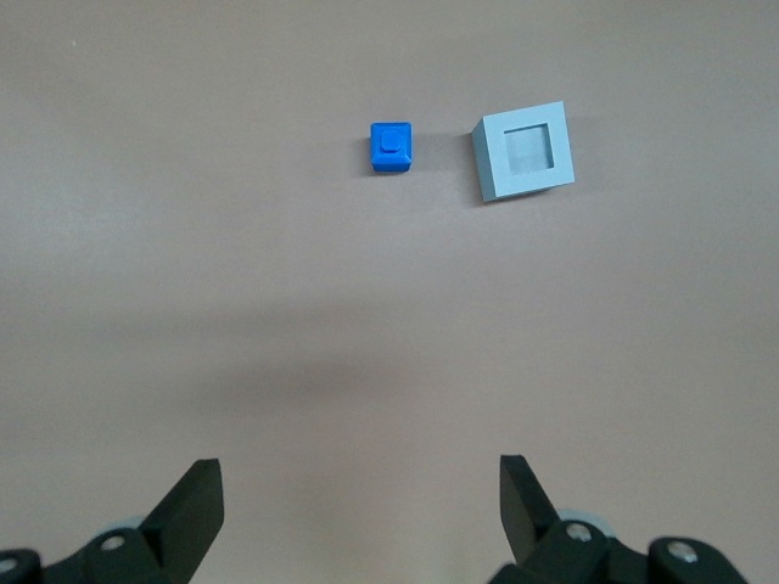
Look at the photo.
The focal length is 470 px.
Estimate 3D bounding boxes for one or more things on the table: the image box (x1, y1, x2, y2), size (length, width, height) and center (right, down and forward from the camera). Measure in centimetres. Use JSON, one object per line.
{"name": "blue toy block", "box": [472, 102, 575, 202], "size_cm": [9.9, 9.2, 8.0], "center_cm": [15.2, -16.0, 55.7]}
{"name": "blue toy block", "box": [371, 122, 413, 173], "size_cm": [5.2, 4.7, 6.6], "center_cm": [0.4, -17.2, 56.6]}

